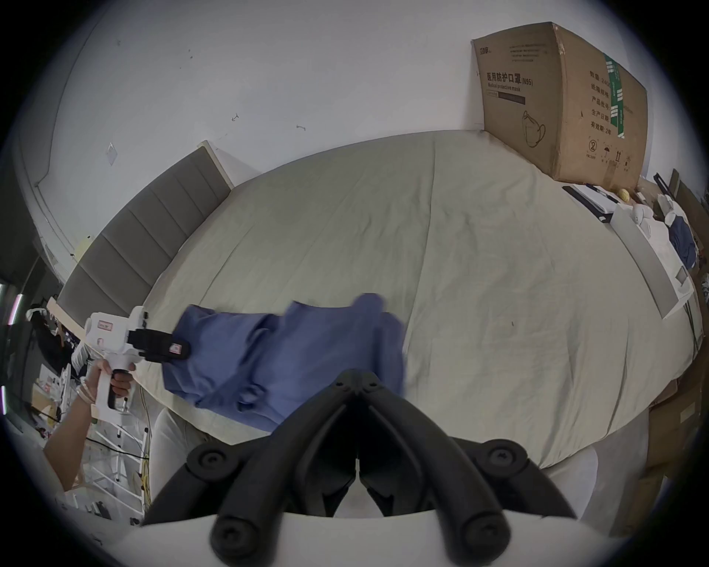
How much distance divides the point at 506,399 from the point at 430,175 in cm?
51.9

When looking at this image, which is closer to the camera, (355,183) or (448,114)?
(355,183)

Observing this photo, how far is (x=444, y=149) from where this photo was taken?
0.595 m

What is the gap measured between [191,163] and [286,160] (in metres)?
0.548

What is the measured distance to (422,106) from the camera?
72.0 centimetres

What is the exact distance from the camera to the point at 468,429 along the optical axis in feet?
0.533

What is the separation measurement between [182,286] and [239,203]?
46.4cm

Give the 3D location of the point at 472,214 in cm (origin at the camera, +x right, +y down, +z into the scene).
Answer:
(22.7, -13.4, 35.0)

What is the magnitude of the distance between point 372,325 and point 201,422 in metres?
0.321

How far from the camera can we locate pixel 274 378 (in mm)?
238

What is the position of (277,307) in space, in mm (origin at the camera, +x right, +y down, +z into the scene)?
(-128, 39, 335)

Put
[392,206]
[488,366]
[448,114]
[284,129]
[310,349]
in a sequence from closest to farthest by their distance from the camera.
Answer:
1. [488,366]
2. [310,349]
3. [392,206]
4. [448,114]
5. [284,129]

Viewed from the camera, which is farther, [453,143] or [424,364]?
[453,143]

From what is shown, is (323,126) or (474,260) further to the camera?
(323,126)

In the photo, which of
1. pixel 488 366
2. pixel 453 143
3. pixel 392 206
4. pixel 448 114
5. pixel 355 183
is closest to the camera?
pixel 488 366

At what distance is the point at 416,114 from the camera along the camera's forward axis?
2.490 feet

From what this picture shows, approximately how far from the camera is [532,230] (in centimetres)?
28.7

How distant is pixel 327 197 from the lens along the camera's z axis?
0.540m

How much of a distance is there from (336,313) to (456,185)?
0.407 metres

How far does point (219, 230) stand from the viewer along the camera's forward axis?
2.210 ft

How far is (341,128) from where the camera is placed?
0.858m

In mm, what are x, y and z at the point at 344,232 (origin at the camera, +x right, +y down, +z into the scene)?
(-19, -105, 414)

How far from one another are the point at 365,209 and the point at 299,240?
6.36 inches
